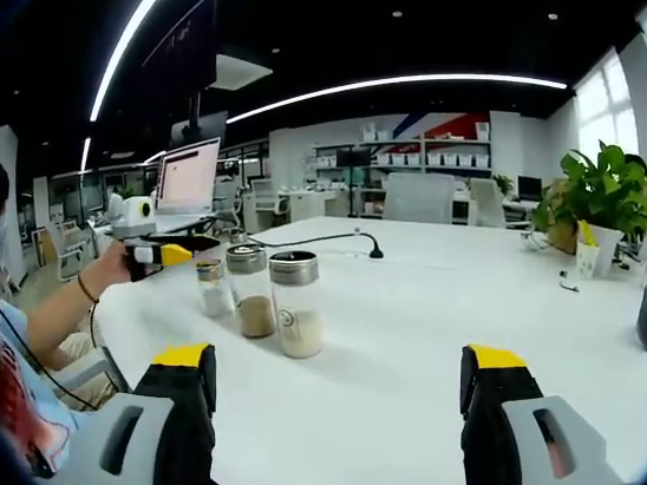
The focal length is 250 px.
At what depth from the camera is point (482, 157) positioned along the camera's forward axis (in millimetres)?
3957

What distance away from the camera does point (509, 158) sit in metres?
3.664

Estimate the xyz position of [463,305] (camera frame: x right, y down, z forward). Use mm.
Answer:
(239, 110, 373)

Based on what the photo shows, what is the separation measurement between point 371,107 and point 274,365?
5795 mm

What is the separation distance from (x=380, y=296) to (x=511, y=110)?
17.786 feet

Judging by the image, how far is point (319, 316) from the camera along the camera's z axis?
0.289 meters

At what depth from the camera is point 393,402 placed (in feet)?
0.668

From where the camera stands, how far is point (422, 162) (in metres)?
4.637

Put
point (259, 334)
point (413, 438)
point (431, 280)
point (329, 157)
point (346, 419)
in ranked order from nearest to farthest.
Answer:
1. point (413, 438)
2. point (346, 419)
3. point (259, 334)
4. point (431, 280)
5. point (329, 157)

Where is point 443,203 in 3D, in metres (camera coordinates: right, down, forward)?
(0.733, -0.238, 1.395)

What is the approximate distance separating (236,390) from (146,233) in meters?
0.290

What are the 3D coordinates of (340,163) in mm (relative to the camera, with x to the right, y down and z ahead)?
(282, -1347, 4098)

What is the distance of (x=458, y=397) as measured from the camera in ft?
0.630

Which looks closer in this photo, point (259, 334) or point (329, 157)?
point (259, 334)

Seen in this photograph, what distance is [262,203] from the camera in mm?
4120

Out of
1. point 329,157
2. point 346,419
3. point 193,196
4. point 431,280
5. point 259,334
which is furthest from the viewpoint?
point 329,157

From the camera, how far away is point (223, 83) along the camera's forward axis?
2936mm

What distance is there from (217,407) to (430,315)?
325 mm

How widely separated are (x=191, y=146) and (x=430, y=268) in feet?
2.793

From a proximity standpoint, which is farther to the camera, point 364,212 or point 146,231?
point 364,212

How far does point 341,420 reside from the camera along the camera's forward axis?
7.42 inches

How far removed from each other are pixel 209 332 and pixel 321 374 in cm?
18.9

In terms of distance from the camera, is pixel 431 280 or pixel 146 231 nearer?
pixel 146 231
